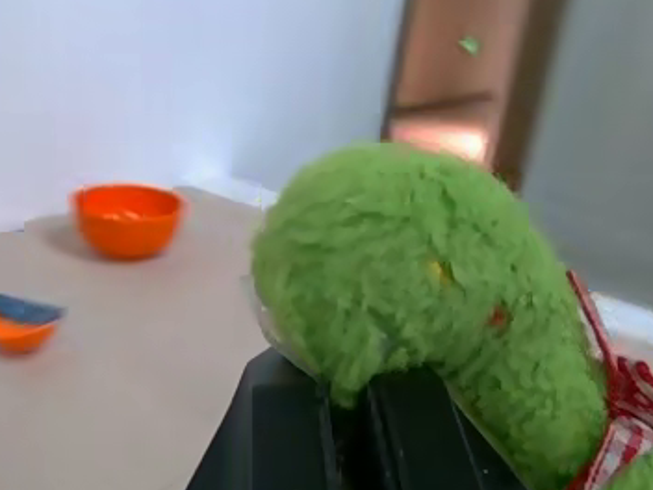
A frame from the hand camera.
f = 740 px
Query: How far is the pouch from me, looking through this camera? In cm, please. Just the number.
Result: no pouch visible
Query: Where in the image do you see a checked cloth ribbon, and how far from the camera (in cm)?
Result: (635, 407), 10.1 cm
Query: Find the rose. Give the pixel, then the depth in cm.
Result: not in the image
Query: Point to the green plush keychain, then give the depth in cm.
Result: (483, 359), 9.0 cm
